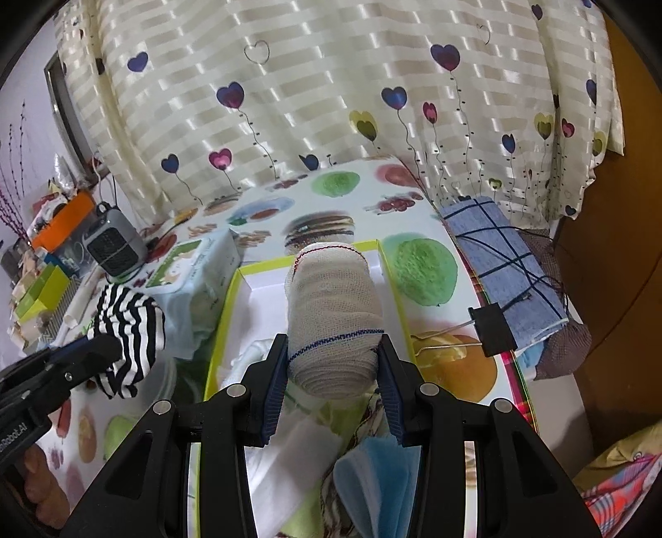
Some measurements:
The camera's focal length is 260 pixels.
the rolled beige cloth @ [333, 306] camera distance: 4 inches
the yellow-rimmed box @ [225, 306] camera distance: 9 inches
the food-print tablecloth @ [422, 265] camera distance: 10 inches
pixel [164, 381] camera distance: 6 inches
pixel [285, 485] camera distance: 4 inches
